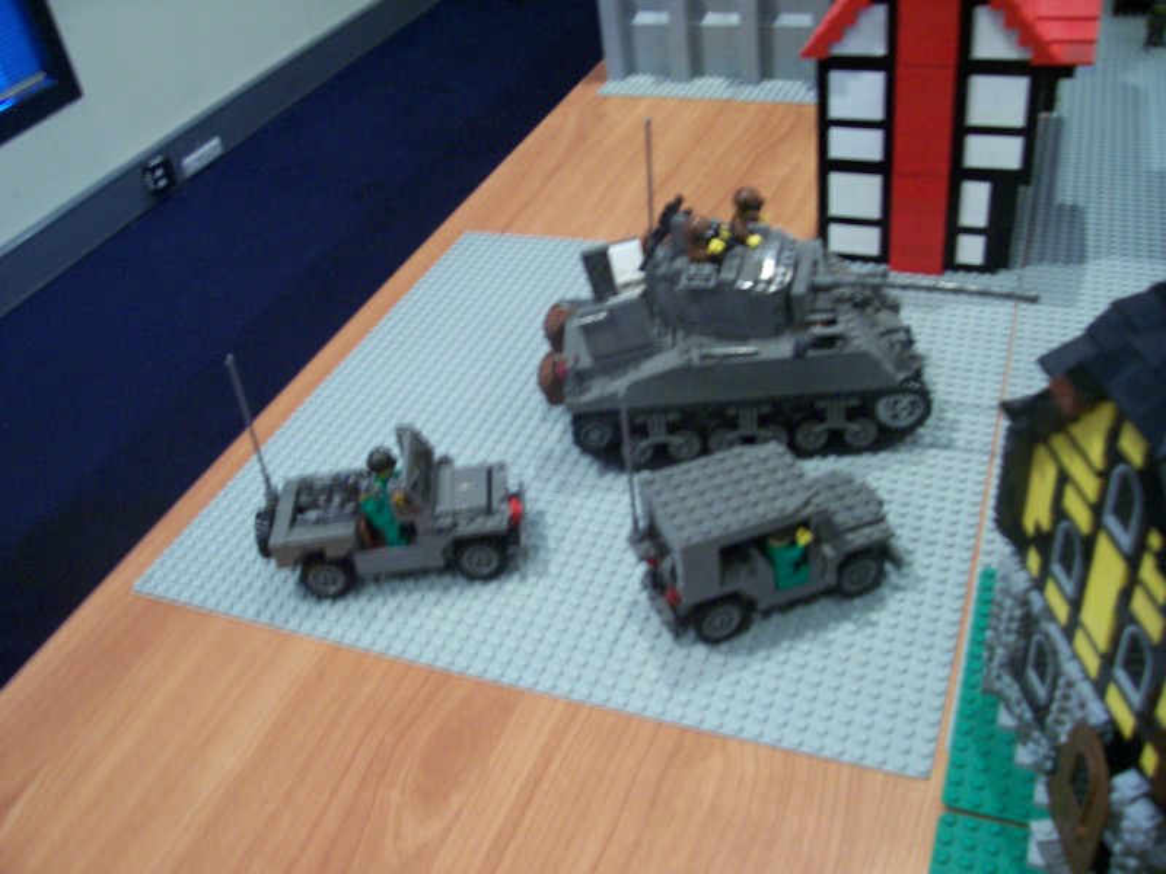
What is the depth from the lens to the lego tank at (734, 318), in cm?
59.6
